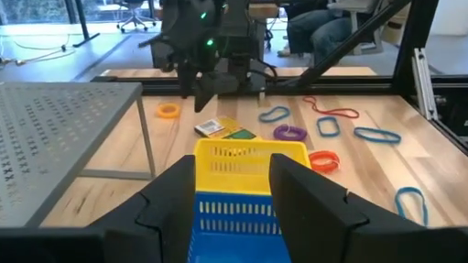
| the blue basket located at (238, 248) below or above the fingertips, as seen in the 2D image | below |
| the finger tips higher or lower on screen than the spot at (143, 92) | lower |
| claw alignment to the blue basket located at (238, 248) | right by 2.3 centimetres; down by 20.1 centimetres |
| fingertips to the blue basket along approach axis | 16.8 centimetres |
